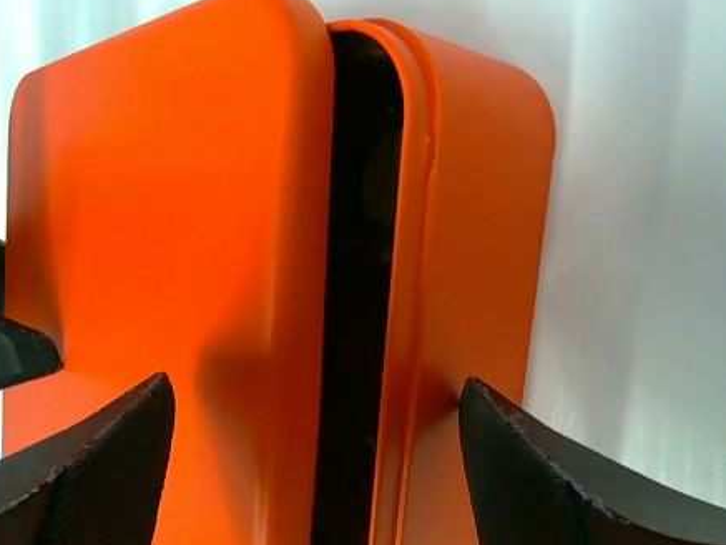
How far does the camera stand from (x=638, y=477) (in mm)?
93

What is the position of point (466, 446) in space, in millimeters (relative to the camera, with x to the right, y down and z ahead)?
(22, 37, 139)

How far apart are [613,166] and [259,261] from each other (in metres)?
0.09

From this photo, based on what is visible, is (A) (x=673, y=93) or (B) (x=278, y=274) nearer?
(B) (x=278, y=274)

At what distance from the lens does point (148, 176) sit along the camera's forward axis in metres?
0.17

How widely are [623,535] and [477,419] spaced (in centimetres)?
6.3

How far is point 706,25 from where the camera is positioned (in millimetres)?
147

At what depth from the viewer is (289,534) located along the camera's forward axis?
138 millimetres

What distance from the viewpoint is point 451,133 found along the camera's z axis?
132 millimetres

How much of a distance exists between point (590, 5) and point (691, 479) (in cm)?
11.4

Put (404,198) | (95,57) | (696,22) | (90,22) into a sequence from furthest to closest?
(90,22) → (95,57) → (696,22) → (404,198)

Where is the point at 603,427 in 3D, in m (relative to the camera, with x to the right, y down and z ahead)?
(0.060, 0.039, 0.163)

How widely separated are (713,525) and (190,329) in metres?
0.12

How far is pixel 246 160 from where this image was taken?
0.446 ft

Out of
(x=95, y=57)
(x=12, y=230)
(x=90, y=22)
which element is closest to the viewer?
(x=95, y=57)

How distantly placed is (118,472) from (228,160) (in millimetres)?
69

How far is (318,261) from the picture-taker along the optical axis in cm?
13.5

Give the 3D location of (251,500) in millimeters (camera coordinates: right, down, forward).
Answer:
(-24, 49, 136)

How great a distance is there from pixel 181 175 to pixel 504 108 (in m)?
0.07

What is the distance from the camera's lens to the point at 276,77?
129 millimetres

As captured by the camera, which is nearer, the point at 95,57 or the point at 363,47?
the point at 363,47

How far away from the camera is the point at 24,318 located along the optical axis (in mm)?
229
